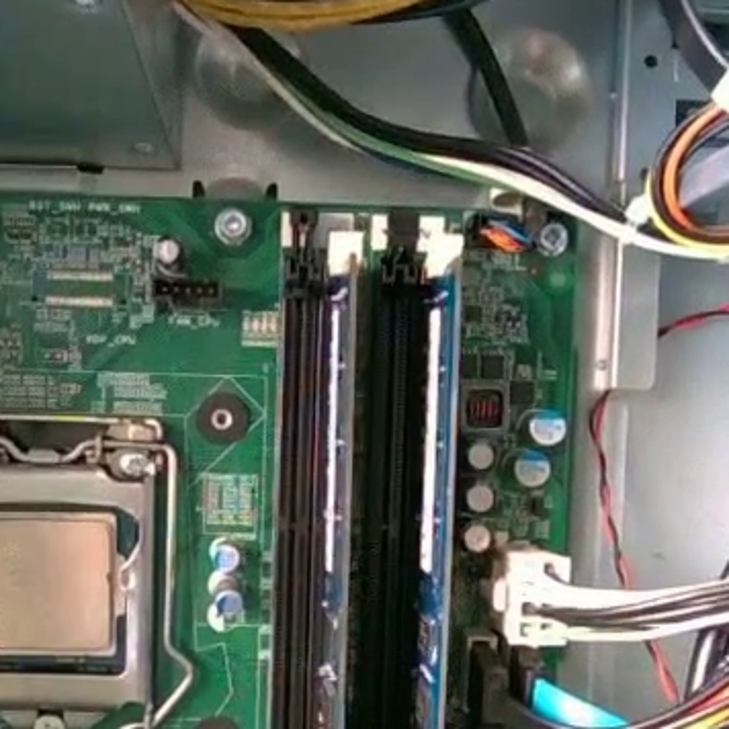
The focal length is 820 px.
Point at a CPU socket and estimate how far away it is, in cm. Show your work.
Location: (58, 517)
Opposite edges: (58, 419), (68, 728)
Size in pixels = sqrt((68 - 58)**2 + (728 - 419)**2) = 309 px
Physical size ~ 7.1 cm
Depth = focal length * physical size / size in pixels = 820 * 7.1 / 309 = 18.8 cm
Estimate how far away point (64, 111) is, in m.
0.158
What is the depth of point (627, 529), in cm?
20.5
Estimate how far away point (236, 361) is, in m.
0.185
